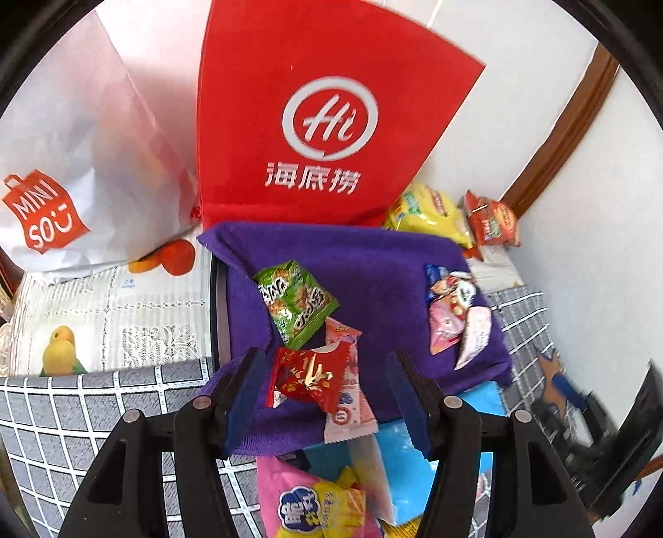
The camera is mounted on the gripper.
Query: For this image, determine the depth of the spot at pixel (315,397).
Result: 16.7 centimetres
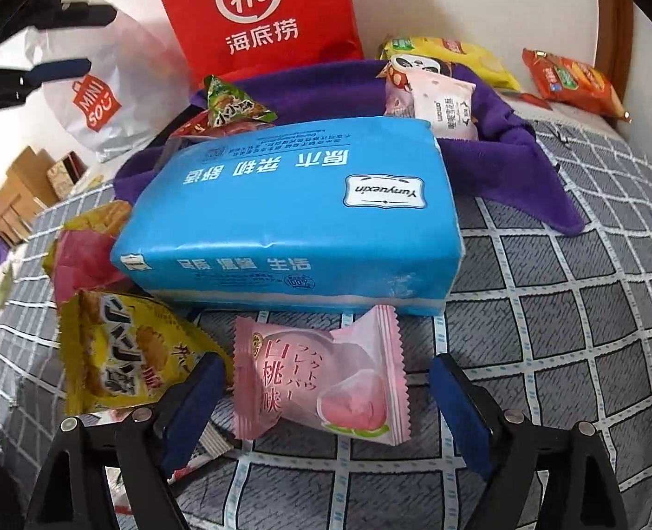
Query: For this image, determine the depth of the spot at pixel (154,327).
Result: 9.9 centimetres
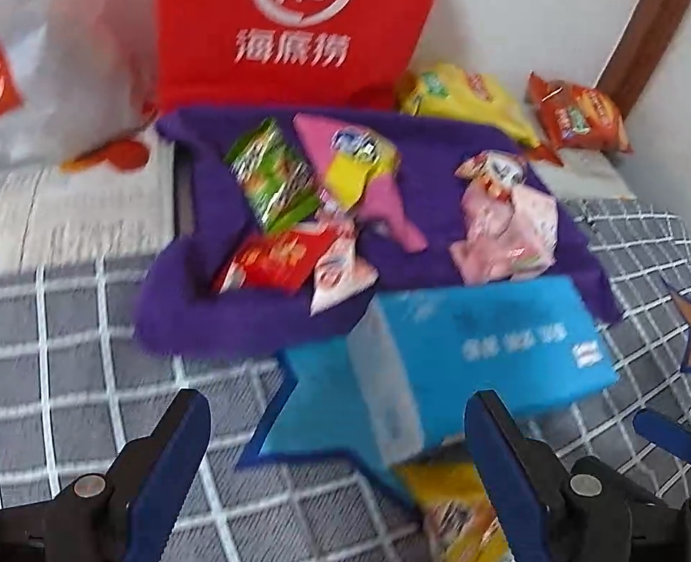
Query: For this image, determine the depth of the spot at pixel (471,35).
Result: 50.5 centimetres
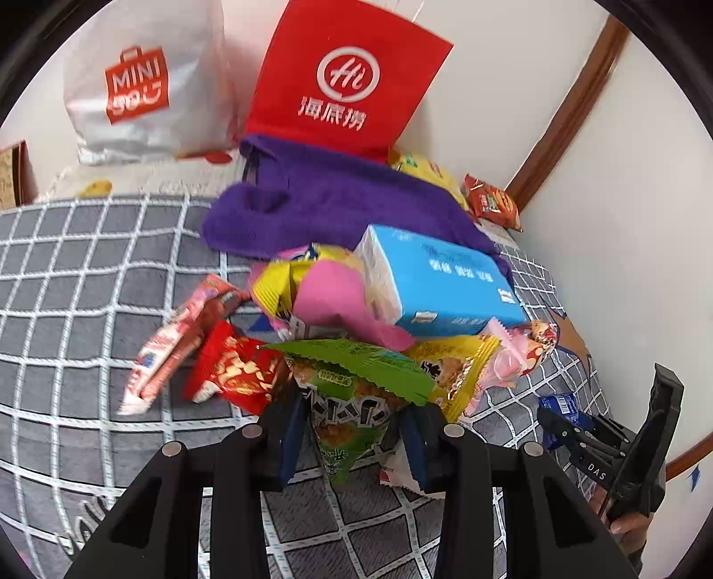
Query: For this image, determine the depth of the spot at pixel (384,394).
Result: 9.4 centimetres
